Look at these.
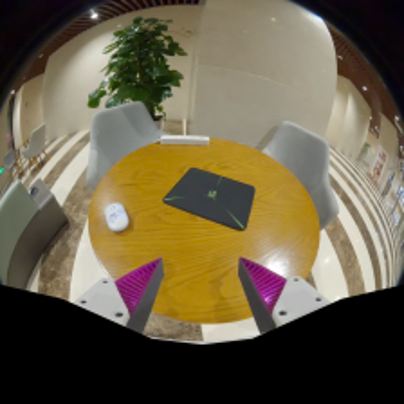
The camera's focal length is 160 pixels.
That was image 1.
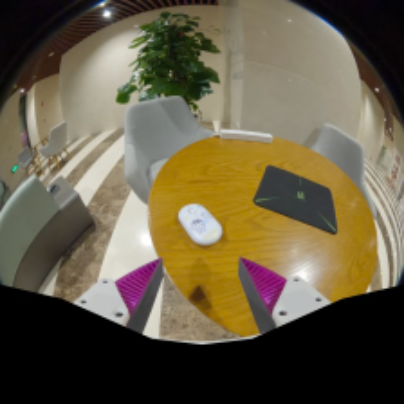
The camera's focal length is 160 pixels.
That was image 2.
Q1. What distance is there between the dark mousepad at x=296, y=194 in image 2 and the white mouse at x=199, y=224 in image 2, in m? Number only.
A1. 0.286

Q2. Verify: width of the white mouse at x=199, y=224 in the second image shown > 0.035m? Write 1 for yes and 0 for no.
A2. 1

